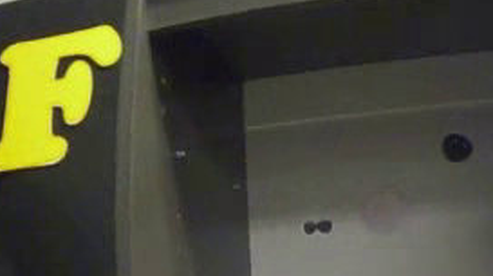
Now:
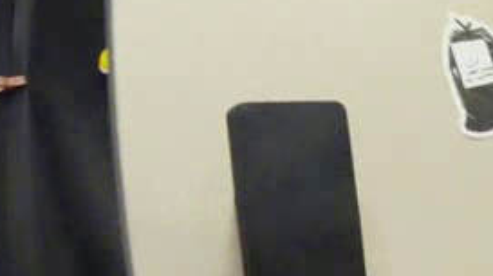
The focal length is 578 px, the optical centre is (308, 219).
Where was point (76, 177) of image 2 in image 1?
out of view
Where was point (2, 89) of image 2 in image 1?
out of view
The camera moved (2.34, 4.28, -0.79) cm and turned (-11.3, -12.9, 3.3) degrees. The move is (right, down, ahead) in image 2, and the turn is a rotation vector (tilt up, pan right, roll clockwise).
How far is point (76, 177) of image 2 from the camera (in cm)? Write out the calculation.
In image 1: out of view, so can't triangulate
Estimated depth ~ 112.3 cm
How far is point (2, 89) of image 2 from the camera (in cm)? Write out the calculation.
In image 1: out of view, so can't triangulate
Estimated depth ~ 111.5 cm
